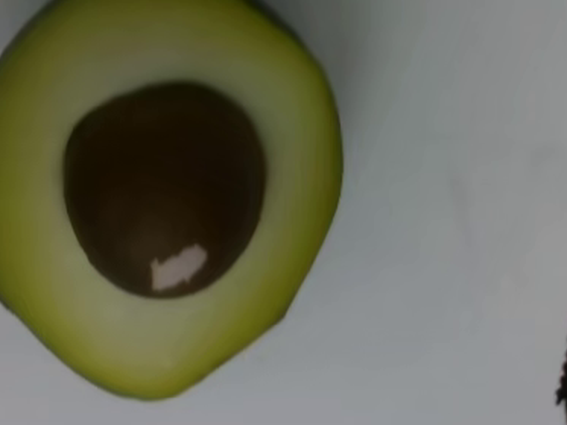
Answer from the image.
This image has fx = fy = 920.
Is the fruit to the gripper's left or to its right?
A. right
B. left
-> B
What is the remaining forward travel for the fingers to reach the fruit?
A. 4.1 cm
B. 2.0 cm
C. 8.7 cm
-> B
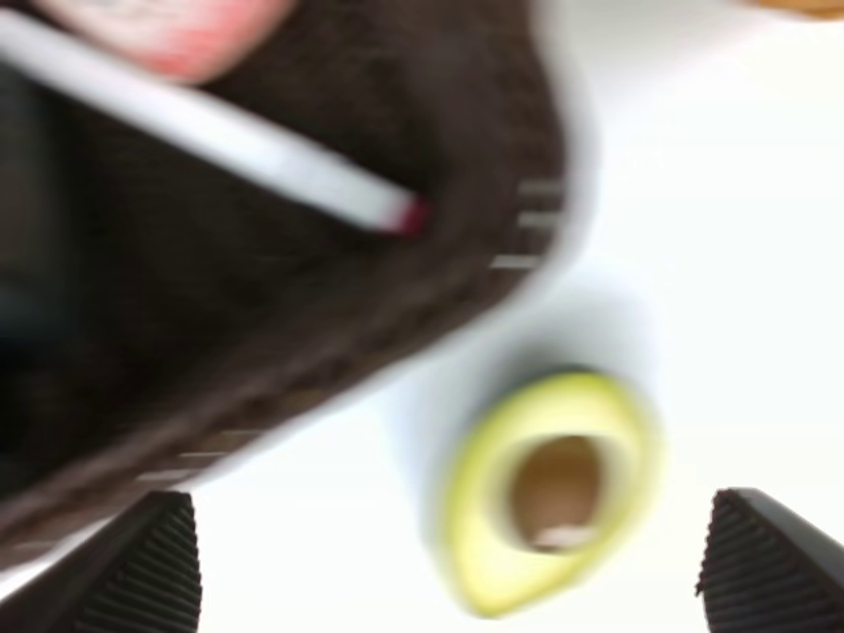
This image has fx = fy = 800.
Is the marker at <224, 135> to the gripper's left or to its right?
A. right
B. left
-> B
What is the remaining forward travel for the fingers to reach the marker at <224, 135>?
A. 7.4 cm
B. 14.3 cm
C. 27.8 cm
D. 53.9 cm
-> B
